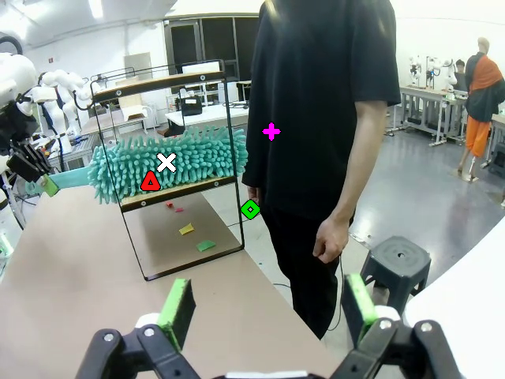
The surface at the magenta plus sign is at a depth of 63.4 centimeters.
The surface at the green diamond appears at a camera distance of 244.2 centimeters.
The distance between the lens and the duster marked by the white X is 47.5 centimeters.
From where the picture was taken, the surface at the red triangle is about 46.8 centimeters away.
